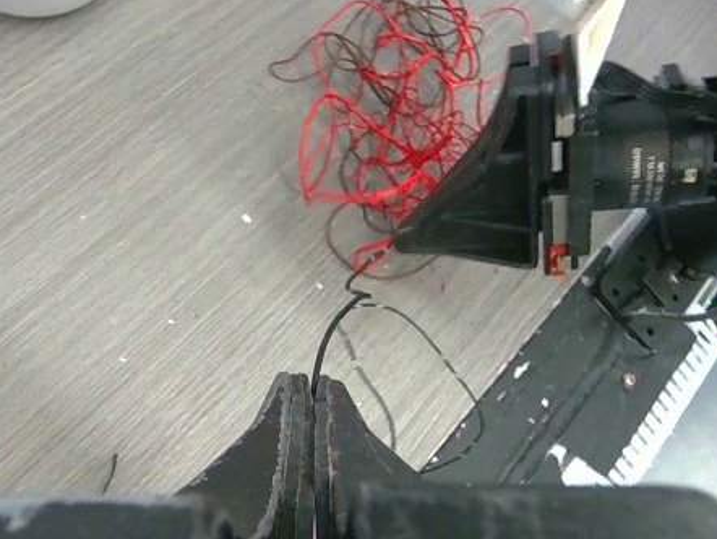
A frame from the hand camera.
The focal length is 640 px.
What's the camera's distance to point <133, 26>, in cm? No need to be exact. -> 40 cm
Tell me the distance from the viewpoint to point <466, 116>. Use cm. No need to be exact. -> 48 cm
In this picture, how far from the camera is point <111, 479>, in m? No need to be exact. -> 0.33 m
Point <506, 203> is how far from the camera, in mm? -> 322 mm
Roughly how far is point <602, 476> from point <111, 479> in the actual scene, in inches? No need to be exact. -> 13 in
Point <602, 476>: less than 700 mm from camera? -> yes
